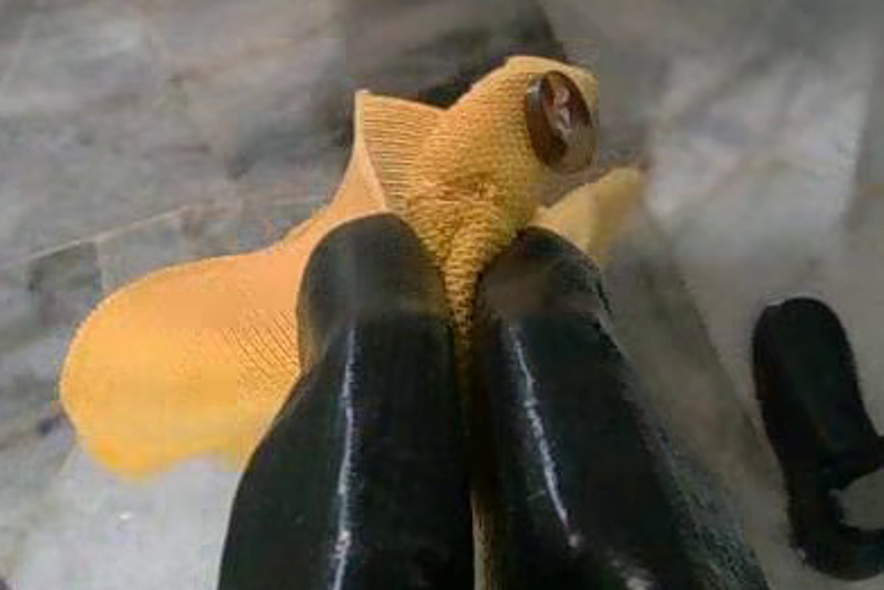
camera-to-brown button distance (inches): 3.7
the brown button max extent (inches): 0.4
